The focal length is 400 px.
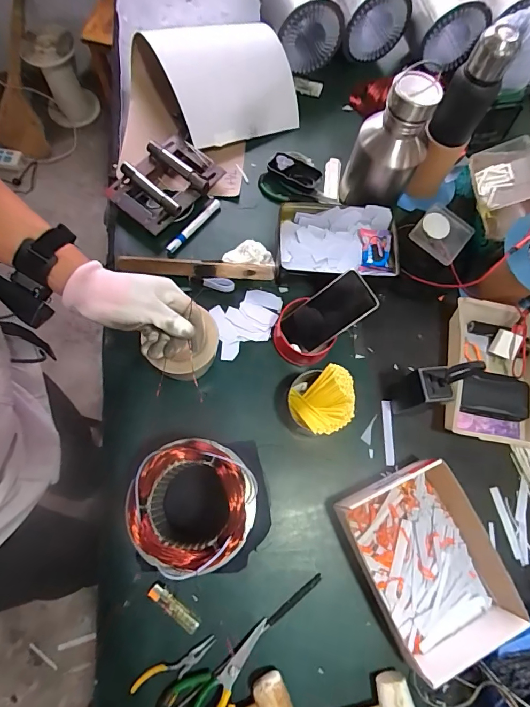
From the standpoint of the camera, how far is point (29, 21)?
1679mm

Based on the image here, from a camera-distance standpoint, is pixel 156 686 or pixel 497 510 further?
pixel 497 510

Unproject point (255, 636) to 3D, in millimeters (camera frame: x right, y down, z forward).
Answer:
(-14, 411, 580)

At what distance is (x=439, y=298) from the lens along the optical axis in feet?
2.552

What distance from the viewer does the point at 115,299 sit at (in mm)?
424

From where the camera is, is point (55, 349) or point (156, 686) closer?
point (156, 686)

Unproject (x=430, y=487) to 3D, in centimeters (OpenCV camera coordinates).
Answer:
(27.4, 22.1, 65.7)

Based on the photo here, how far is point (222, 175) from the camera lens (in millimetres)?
804

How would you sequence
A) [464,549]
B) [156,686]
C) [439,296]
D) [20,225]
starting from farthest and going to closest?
[439,296], [464,549], [156,686], [20,225]

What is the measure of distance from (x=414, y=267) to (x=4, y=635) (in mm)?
1579

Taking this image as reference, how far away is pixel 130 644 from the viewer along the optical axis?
0.580 metres

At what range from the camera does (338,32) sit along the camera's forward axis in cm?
86.1

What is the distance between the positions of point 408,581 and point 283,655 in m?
0.213

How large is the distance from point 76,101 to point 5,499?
1.962m

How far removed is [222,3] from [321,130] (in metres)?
0.463

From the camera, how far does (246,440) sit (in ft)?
2.205

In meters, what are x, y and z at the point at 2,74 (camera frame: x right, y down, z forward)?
(-1.150, -1.222, 1.746)

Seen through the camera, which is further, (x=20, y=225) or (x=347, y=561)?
(x=347, y=561)

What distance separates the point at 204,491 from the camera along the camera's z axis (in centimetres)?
62.2

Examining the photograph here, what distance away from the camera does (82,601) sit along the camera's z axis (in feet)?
4.138

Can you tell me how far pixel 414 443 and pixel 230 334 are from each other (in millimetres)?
376

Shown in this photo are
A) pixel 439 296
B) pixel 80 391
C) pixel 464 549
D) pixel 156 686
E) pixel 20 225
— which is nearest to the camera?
pixel 20 225

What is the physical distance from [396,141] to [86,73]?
1.783 m
